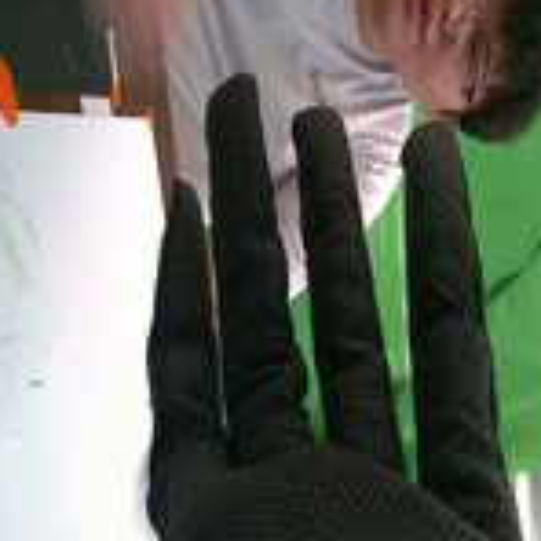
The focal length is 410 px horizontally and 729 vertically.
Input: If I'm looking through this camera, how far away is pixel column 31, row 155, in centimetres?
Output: 25 centimetres
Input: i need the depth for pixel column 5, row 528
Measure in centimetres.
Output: 21 centimetres
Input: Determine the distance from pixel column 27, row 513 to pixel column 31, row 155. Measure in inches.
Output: 4 inches
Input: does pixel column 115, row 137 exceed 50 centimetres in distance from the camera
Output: No
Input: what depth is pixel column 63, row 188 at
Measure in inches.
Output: 11 inches
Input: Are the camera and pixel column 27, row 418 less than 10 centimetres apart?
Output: No
